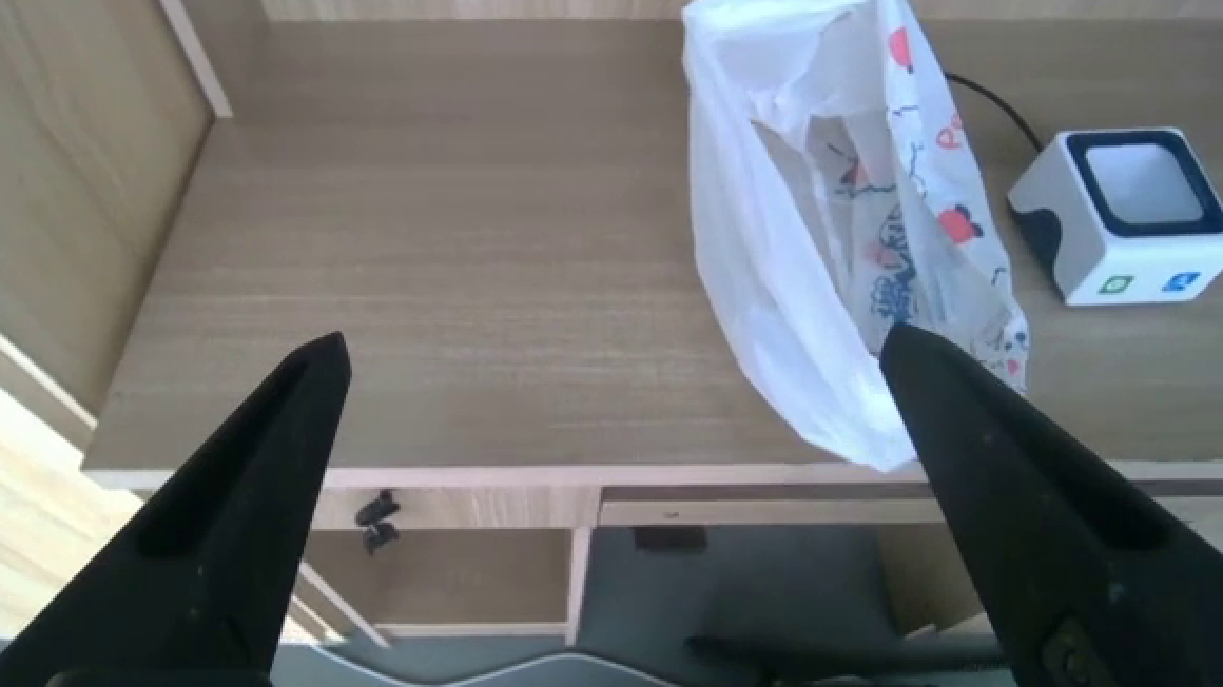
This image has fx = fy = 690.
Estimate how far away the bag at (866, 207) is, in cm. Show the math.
Physical span ~ 20.2 cm
Edge pixels: (699, 264), (977, 171)
Span in pixels = sqrt((977 - 699)**2 + (264 - 171)**2) = 293 px
Distance from the camera = focal length * physical span / span in pixels = 690 * 20.2 / 293 = 47.6 cm
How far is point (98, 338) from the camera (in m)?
0.460
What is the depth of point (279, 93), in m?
0.608
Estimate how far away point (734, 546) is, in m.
1.126
